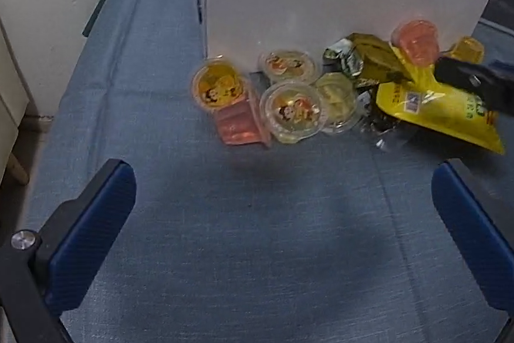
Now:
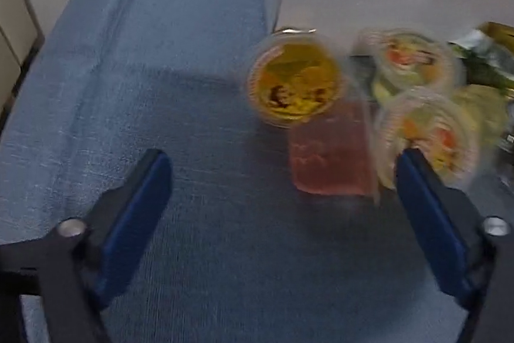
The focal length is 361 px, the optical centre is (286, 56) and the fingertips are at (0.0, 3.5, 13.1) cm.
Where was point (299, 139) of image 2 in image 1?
[222, 117]
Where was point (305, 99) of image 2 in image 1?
[225, 95]
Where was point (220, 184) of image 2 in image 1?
[183, 148]
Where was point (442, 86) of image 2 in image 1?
[305, 77]
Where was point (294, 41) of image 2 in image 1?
[214, 63]
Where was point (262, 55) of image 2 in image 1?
[197, 73]
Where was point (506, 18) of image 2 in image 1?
[368, 29]
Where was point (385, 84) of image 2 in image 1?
[268, 81]
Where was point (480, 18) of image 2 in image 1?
[347, 31]
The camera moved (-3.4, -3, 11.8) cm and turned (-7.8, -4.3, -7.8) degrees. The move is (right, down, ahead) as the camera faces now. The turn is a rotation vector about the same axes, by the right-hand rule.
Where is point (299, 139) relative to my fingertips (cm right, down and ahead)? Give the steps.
Same point in image 1: (222, 117)
Lens distortion: small
Corrected for the turn = (222, 117) rotated by (7.8, 4.3, 7.8) degrees = (246, 60)
Disparity in y = 60 − 139 = -79 px
Pixels from centre = 60 − 56 = 4 px
Depth = (focal length × move down − pixels from centre × move ahead) / disparity = (361 × (-3) − 4 × 11.8) / (-79) = (-1083 − 47.2) / (-79) = -1130.2 / (-79) = 14.3 cm
Right of the camera = (x − centre x) × depth / focal length = (299 − 286) × 14.3 / 361 = 0.5 cm
Down from the camera = (y − centre y) × depth / focal length = (139 − 56) × 14.3 / 361 = 3.3 cm
From the fingertips = (right, down, depth) − fingertips = (0.5, 3.3, 14.3) − (0.0, 3.5, 13.1) = (0.5, -0.2, 1.2) cm
Between the fingers? maybe
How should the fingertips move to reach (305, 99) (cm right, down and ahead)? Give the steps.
Same point in image 1: (225, 95)
Lens distortion: small
Corrected for the turn = (225, 95) rotated by (7.8, 4.3, 7.8) degrees = (251, 39)
Disparity in y = 39 − 99 = -60 px
Pixels from centre = 39 − 56 = -17 px
Depth = (focal length × move down − pixels from centre × move ahead) / disparity = (361 × (-3) − (-17) × 11.8) / (-60) = (-1083 − (-200.6)) / (-60) = -882.4 / (-60) = 14.7 cm
Right of the camera = (x − centre x) × depth / focal length = (305 − 286) × 14.7 / 361 = 0.8 cm
Down from the camera = (y − centre y) × depth / focal length = (99 − 56) × 14.7 / 361 = 1.8 cm
From the fingertips = (right, down, depth) − fingertips = (0.8, 1.8, 14.7) − (0.0, 3.5, 13.1) = (0.8, -1.7, 1.6) cm
Between the fingers? no
